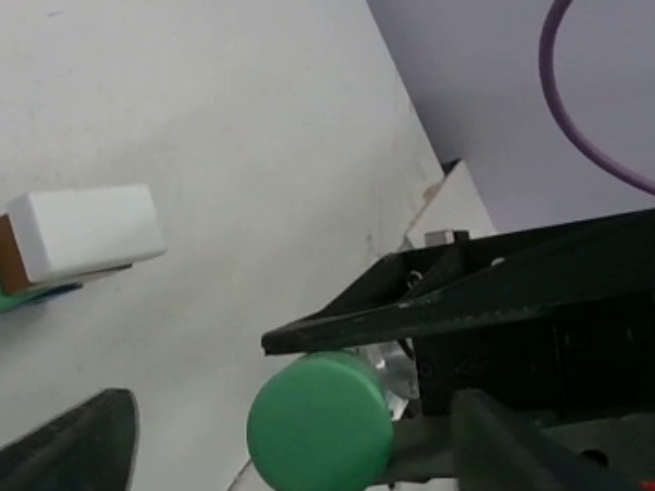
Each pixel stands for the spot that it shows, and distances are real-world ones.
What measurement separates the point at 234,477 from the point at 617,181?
1.790ft

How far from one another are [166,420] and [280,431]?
0.250m

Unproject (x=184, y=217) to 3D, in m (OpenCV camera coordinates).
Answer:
(-0.087, -0.016, 0.440)

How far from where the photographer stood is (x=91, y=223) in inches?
10.48

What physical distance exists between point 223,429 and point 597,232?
277mm

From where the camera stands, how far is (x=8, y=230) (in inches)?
10.51

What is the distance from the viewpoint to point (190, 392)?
400mm

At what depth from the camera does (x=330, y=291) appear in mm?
546

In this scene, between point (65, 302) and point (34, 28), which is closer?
point (65, 302)

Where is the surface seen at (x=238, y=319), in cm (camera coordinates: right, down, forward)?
(-5.7, 4.7, 45.3)

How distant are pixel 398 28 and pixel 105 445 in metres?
0.701

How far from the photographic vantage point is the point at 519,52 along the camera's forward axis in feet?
2.417

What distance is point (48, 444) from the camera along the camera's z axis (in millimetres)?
106

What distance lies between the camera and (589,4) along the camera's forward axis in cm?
69.8

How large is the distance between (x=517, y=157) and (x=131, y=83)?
18.64 inches

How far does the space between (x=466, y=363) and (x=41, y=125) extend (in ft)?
0.852

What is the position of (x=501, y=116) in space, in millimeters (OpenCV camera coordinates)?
(183, -134, 773)

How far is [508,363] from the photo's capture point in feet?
0.728

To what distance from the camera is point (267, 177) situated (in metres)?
0.526

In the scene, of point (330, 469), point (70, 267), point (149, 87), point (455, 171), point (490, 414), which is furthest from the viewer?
point (455, 171)

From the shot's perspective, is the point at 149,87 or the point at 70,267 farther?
the point at 149,87

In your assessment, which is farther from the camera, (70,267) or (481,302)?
(70,267)

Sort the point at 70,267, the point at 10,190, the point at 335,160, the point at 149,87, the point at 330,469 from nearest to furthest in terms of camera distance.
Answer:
the point at 330,469
the point at 70,267
the point at 10,190
the point at 149,87
the point at 335,160
